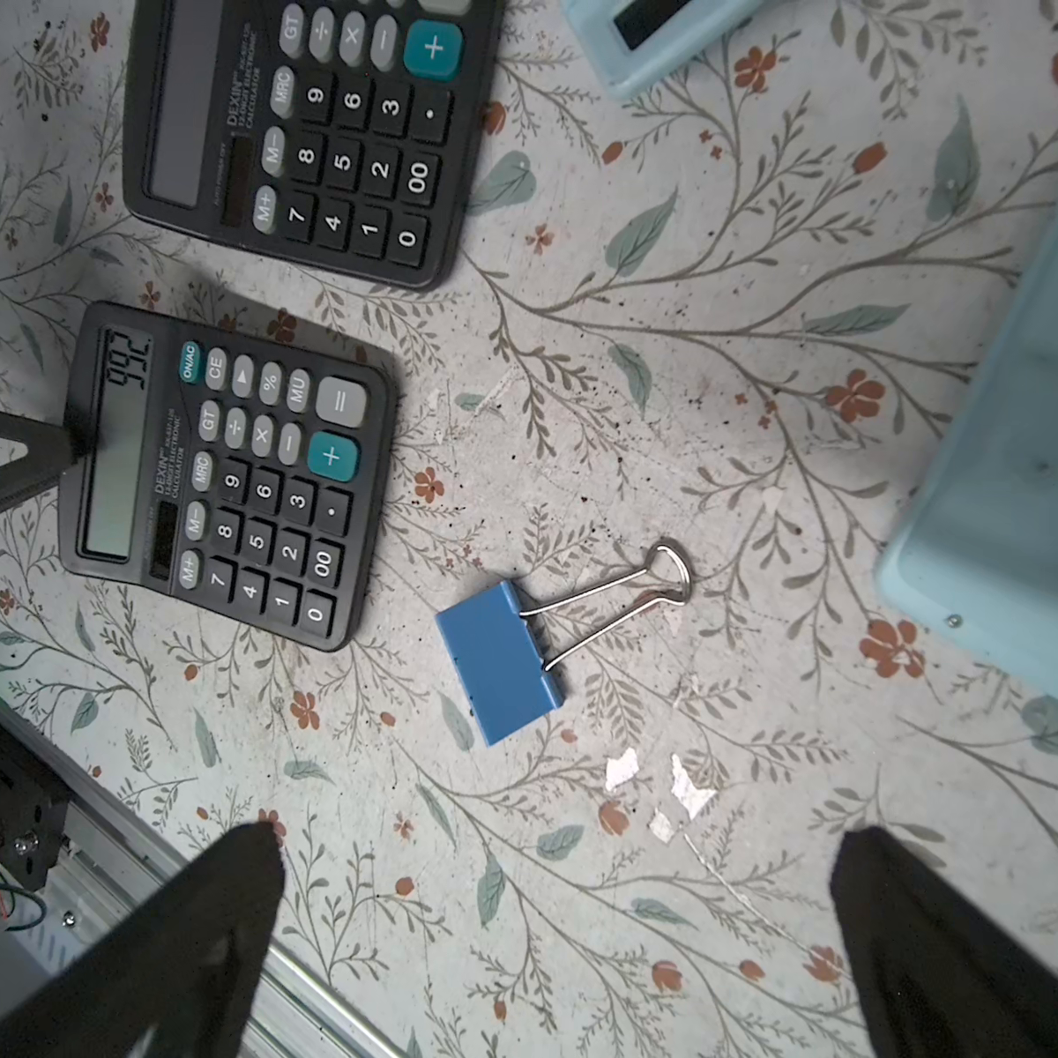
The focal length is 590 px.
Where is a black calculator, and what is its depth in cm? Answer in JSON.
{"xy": [220, 497], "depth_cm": 27.4}
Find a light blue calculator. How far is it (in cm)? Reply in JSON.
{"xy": [637, 38], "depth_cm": 17.9}
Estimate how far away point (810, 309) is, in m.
0.195
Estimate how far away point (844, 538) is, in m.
0.195
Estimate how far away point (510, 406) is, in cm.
23.9
